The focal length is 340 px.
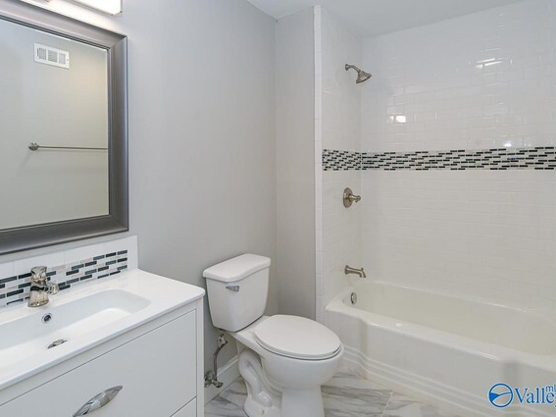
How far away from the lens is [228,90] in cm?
205

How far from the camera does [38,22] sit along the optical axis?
1.22 meters

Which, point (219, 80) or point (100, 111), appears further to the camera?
point (219, 80)

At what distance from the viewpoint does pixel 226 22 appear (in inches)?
79.4

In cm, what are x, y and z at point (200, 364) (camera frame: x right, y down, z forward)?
(-30, 60, 132)

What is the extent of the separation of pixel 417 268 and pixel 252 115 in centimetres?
173

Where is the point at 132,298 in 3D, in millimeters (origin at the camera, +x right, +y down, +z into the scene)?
(-562, 349, 1310)

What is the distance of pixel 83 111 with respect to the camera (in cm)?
138

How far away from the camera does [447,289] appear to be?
8.55 feet

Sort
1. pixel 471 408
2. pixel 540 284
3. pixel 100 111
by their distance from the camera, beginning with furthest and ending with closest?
pixel 540 284 > pixel 471 408 > pixel 100 111

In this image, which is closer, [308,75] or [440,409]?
[440,409]

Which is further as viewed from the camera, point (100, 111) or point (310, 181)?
point (310, 181)

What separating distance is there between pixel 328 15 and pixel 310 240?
1.54 metres

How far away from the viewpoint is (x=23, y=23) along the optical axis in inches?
46.6

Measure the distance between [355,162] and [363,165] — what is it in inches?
5.5

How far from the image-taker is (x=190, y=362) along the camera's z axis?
1.27 metres

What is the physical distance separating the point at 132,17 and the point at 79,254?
1063 millimetres

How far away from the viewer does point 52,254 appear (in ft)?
4.19

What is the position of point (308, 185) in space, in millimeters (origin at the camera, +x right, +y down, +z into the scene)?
(207, -154, 2347)

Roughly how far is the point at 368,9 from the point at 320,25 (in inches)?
14.2

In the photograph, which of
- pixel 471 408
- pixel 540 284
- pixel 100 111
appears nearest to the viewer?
pixel 100 111

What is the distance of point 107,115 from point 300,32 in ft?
4.84

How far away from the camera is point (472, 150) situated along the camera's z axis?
96.5 inches
